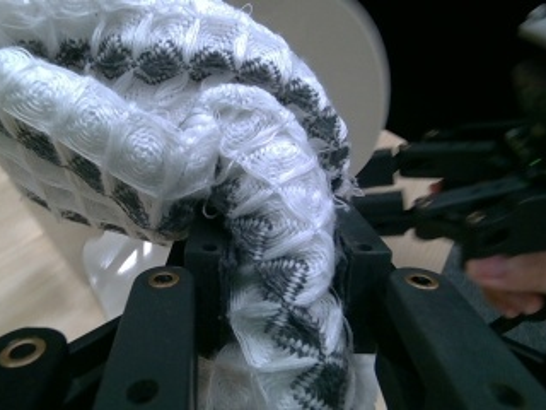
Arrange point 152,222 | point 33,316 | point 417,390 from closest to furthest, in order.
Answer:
point 417,390
point 152,222
point 33,316

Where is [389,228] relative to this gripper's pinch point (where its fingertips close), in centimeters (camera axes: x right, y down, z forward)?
(5.9, 0.4, 7.9)

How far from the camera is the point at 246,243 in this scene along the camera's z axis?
0.077 metres

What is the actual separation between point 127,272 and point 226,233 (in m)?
0.169

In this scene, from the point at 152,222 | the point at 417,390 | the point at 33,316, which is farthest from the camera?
the point at 33,316

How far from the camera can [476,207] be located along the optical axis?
0.564ft

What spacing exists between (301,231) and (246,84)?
3.4 cm

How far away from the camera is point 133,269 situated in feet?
0.749

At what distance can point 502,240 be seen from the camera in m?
0.163

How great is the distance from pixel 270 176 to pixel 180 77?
3.0 cm

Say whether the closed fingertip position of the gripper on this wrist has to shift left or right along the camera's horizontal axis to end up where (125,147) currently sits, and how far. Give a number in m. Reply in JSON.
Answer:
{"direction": "left", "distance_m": 0.028}

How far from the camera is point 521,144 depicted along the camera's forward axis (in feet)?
0.638

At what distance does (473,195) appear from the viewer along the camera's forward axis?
0.571 ft

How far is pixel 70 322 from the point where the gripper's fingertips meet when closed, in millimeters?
149

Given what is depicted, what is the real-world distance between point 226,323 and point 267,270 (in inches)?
0.57

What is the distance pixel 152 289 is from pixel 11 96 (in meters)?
0.046

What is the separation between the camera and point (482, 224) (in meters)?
0.158

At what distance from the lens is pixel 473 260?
17.5 centimetres

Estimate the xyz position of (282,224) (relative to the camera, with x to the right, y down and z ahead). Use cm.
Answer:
(0.2, 0.4, 7.4)

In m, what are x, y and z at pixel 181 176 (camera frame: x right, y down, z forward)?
(-0.019, -0.006, 0.074)

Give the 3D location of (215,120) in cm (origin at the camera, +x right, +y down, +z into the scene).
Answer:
(-1.2, -1.7, 7.5)

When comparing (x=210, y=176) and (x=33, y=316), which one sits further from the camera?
(x=33, y=316)

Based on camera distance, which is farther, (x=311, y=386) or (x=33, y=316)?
(x=33, y=316)

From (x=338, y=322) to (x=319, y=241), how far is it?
0.053 ft

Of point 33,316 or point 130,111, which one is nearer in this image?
point 130,111

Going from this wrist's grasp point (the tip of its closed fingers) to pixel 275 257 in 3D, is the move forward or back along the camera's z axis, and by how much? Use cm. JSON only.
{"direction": "back", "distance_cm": 4.0}

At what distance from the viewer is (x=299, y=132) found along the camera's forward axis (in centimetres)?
8.0
